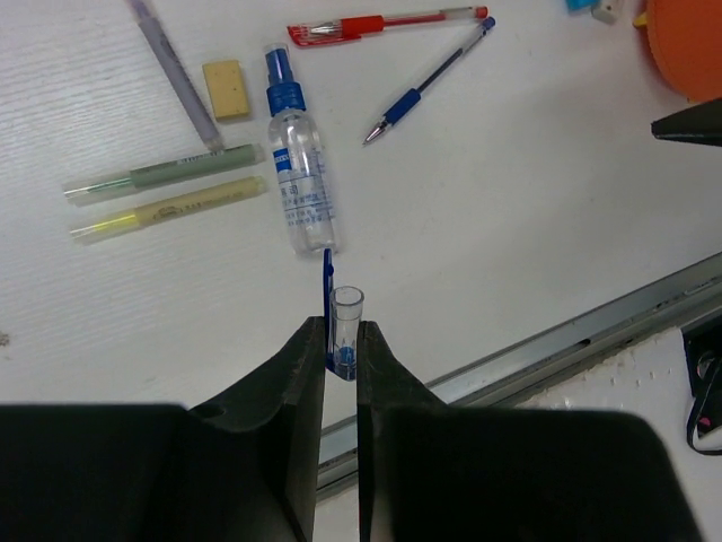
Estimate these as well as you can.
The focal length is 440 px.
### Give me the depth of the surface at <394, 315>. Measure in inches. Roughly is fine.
13 inches

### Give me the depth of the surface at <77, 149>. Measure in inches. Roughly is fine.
10 inches

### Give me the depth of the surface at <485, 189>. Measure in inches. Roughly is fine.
13 inches

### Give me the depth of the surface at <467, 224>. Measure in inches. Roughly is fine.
13 inches

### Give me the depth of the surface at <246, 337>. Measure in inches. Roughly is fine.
12 inches

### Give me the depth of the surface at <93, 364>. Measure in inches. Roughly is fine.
11 inches

